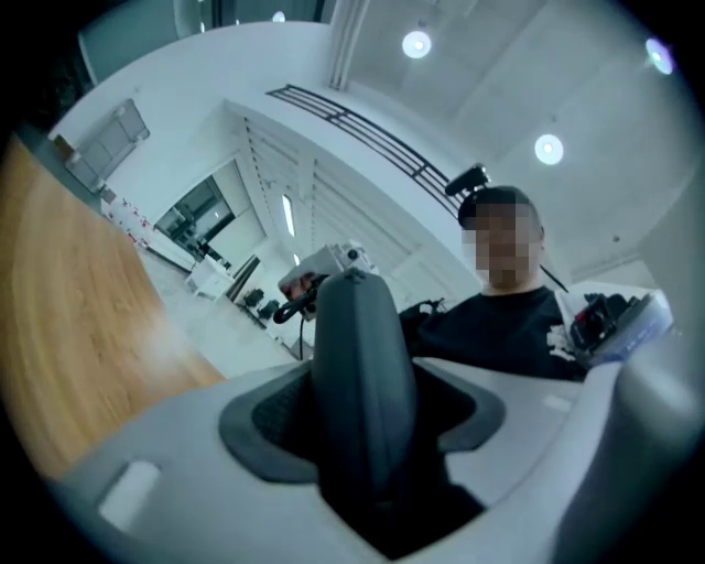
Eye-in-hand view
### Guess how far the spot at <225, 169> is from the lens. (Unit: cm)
236.9 centimeters

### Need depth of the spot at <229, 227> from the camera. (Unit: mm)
3456 millimeters

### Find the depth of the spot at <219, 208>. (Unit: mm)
2923 millimeters

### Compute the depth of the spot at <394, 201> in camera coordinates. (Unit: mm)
1396 millimeters

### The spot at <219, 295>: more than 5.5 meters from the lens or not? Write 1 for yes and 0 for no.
0

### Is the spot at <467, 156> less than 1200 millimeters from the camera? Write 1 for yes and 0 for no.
0

